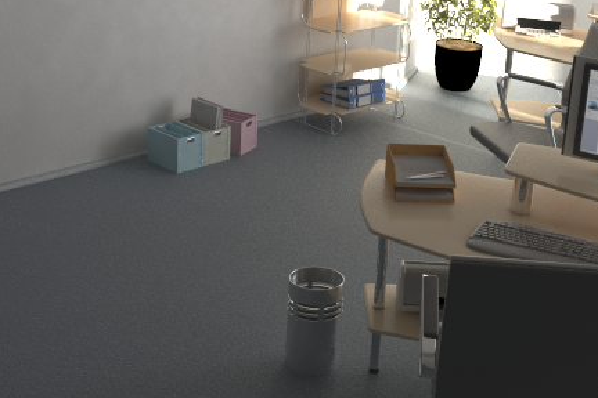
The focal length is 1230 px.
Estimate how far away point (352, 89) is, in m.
7.529
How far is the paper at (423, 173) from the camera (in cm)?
460.0
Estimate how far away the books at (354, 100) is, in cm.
759.2
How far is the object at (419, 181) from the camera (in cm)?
461.5
